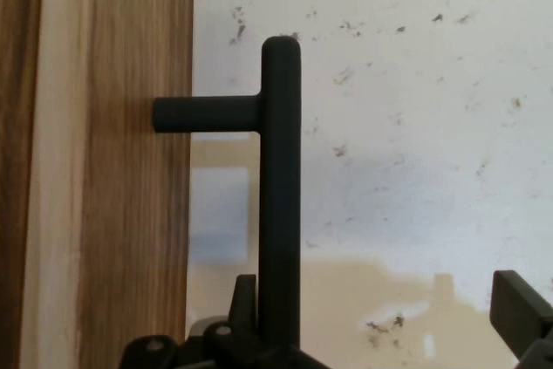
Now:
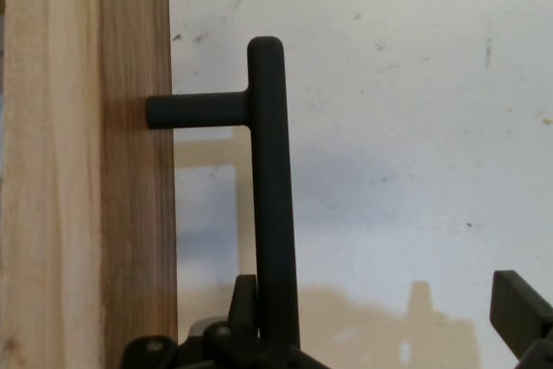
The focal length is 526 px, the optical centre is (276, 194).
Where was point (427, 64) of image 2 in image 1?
out of view
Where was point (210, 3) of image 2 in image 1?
out of view
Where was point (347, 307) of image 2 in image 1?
out of view
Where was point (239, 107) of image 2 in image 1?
moved
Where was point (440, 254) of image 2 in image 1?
out of view
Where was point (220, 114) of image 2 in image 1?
moved
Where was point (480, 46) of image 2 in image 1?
out of view
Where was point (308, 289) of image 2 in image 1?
out of view
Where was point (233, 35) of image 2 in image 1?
[504, 16]
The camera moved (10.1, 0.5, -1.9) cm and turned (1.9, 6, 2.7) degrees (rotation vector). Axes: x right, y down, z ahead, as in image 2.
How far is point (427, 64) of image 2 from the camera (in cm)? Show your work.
Same point in image 1: out of view, so can't triangulate
Depth by eye ≈ 27.9 cm
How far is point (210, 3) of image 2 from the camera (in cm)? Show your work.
Same point in image 1: out of view, so can't triangulate
Depth by eye ≈ 29.0 cm
